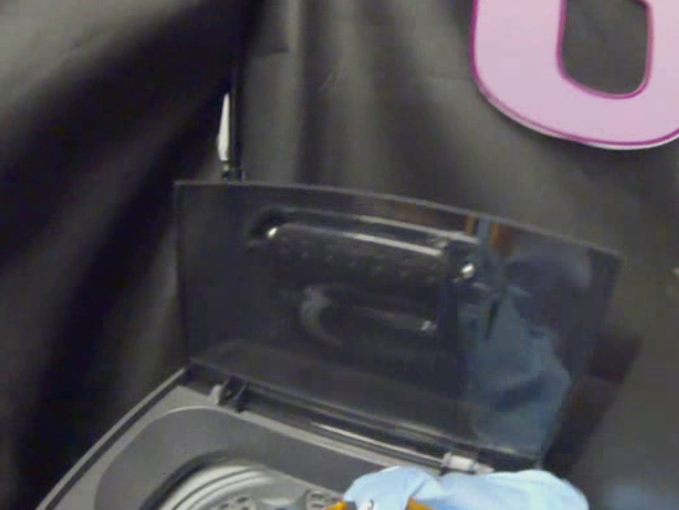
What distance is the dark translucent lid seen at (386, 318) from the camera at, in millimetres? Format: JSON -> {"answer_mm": 305}
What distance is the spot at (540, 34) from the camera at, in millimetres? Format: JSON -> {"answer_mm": 388}
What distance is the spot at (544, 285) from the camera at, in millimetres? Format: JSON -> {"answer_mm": 259}
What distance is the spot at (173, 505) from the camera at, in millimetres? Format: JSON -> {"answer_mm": 305}
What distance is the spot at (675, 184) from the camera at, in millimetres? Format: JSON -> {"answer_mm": 376}
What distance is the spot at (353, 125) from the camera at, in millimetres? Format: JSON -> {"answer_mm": 517}
